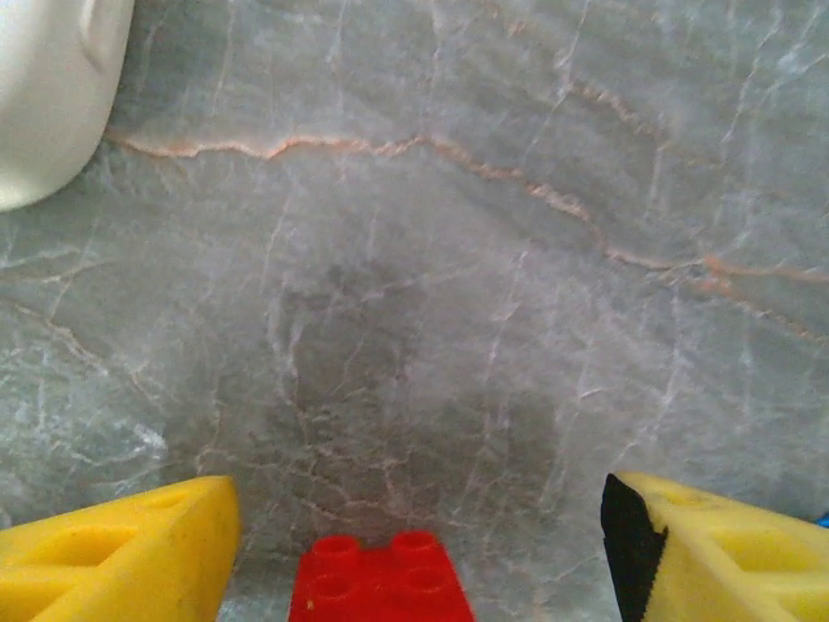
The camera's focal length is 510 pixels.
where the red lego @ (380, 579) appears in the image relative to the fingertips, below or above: below
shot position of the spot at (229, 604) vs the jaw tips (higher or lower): lower
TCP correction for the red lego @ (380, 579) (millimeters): left 6; down 13
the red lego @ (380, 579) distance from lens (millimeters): 94
